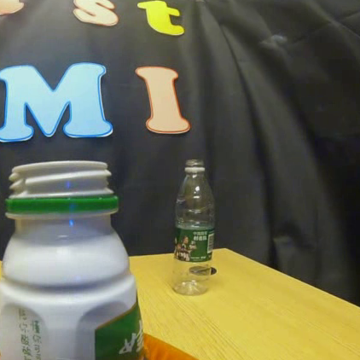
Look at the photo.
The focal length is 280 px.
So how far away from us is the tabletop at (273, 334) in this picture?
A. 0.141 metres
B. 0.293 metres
B
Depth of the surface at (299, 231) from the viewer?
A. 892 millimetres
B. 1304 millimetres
A
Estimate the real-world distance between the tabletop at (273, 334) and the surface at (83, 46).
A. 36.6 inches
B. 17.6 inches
A
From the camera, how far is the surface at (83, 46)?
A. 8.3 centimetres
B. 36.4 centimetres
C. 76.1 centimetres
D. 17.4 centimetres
C
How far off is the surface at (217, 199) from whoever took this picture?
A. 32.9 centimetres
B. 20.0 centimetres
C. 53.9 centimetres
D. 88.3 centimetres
D
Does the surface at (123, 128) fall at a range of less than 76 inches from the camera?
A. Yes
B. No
A
